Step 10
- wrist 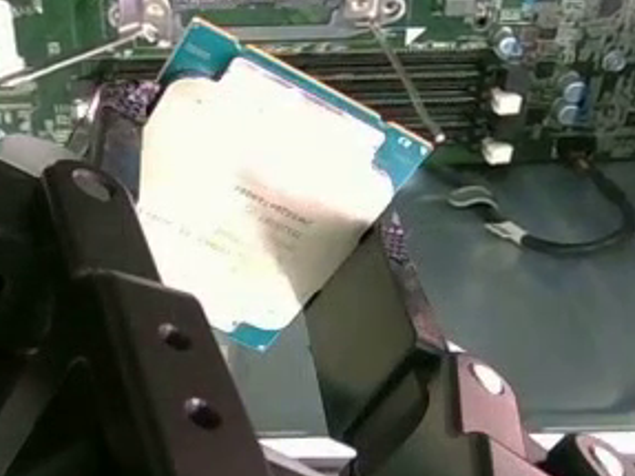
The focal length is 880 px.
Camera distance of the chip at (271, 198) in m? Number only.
0.147
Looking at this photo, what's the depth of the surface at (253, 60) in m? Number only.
0.144
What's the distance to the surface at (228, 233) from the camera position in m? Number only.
0.148
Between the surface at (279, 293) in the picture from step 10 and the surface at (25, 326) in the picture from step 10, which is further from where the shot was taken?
surface at (279, 293) in the picture from step 10
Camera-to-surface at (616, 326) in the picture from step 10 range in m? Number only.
0.280
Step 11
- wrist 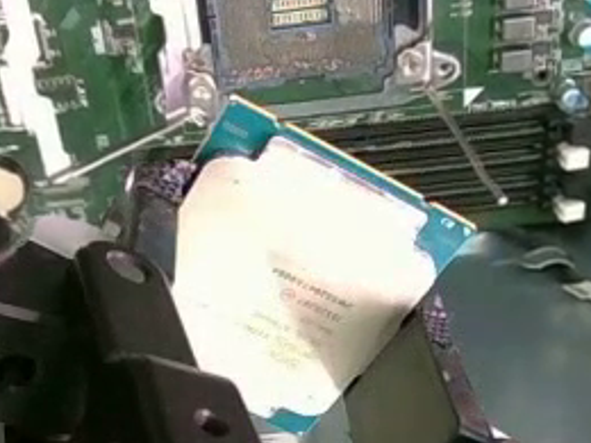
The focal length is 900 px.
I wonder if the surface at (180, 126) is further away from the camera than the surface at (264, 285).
yes
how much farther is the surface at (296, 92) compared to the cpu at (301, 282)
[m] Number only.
0.169
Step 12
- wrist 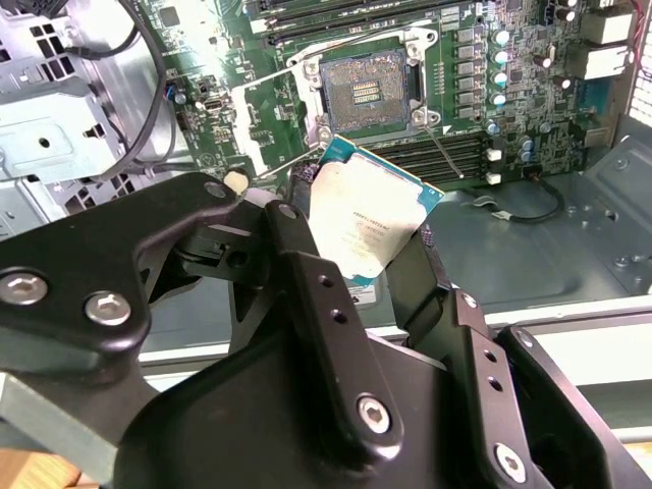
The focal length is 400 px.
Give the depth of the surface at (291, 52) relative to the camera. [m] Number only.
0.273
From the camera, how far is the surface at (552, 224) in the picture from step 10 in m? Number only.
0.326
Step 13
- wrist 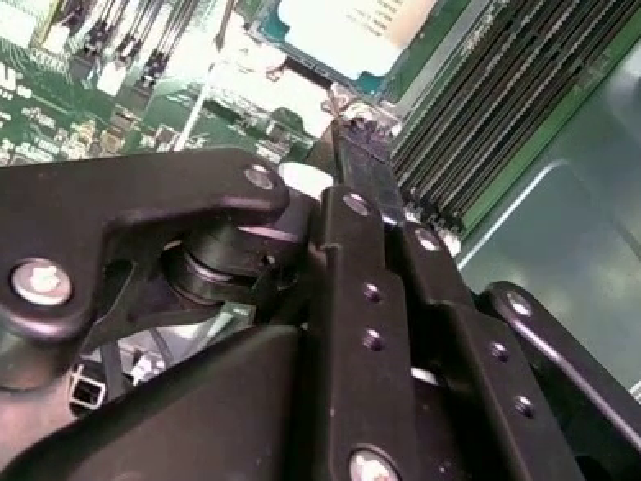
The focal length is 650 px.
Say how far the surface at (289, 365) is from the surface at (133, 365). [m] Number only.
0.248
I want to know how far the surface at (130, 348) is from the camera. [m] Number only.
0.312
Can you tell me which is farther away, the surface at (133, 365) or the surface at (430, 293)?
surface at (133, 365)
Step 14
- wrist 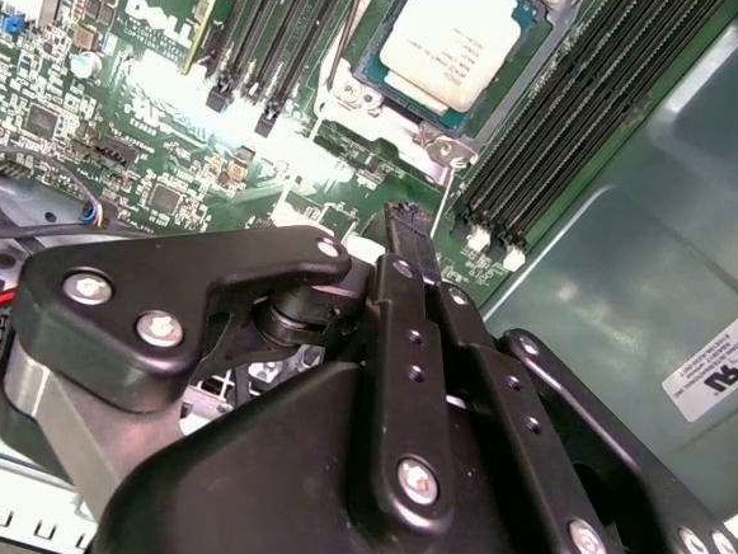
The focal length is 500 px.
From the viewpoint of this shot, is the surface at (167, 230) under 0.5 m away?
yes
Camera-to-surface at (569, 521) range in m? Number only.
0.068
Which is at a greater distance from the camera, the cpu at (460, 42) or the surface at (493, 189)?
surface at (493, 189)
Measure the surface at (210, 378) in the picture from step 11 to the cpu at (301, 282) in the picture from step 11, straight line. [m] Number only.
0.053
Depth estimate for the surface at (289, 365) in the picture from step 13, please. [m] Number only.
0.084
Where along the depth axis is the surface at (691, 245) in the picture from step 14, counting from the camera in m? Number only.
0.170
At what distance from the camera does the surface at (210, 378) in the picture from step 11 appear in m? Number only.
0.094
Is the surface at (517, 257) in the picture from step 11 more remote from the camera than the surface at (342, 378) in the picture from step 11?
yes
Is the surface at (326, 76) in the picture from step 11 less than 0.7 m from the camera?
yes
